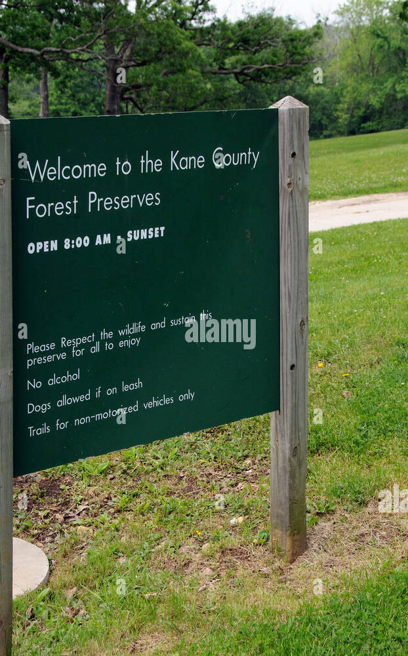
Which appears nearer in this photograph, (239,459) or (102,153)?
(102,153)

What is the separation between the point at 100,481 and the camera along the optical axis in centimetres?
503

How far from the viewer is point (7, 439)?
3.02m

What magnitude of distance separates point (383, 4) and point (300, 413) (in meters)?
75.8

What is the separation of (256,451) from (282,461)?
1.28 meters

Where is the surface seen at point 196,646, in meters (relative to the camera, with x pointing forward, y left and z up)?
(3.25, 0.03, -1.26)

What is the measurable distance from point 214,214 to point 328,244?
833 cm

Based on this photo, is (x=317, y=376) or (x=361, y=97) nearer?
(x=317, y=376)

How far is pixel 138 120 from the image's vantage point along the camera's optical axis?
130 inches

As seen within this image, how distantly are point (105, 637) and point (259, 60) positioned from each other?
96.6 feet

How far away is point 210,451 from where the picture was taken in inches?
208

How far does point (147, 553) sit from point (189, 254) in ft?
5.18

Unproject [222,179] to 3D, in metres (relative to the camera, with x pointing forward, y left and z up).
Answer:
(3.61, -0.08, 0.64)

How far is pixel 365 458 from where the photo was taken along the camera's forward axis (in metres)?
4.81

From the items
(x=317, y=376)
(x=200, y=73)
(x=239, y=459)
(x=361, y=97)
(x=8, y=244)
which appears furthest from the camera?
(x=361, y=97)

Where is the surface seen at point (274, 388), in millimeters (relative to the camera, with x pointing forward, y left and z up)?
(3923, -334, -286)

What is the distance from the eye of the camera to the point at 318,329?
7004 millimetres

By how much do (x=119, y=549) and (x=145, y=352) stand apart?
1305 mm

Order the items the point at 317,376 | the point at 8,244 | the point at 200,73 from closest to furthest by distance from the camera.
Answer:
the point at 8,244 → the point at 317,376 → the point at 200,73

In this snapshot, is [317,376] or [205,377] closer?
[205,377]

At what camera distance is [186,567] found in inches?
157

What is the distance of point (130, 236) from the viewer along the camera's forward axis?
3305 mm

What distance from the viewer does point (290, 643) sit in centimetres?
319
